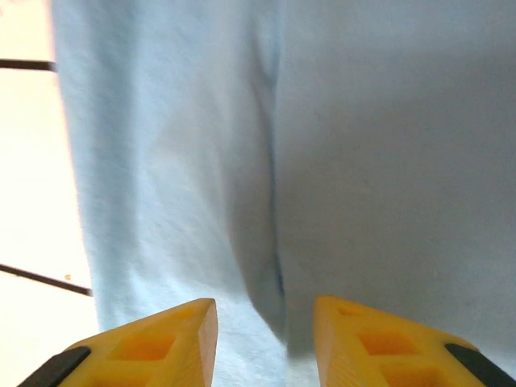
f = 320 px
[INFO] the cloth at column 274, row 202 distance (gripper tips) (inches): 1.5
